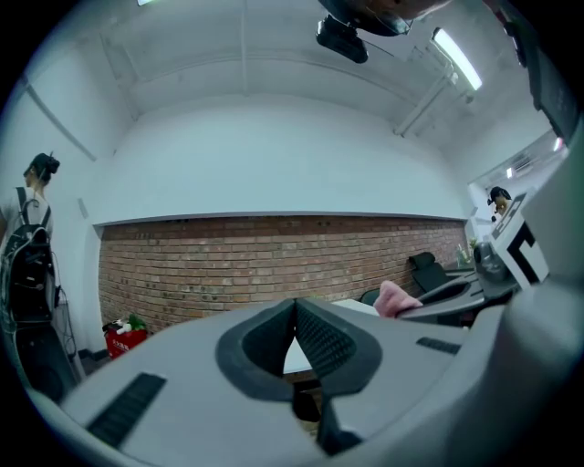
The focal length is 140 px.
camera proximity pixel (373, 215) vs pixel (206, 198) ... Pixel (206, 198).
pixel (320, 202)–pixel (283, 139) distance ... 69cm.
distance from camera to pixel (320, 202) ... 98cm.
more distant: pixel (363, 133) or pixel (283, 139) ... Pixel (363, 133).
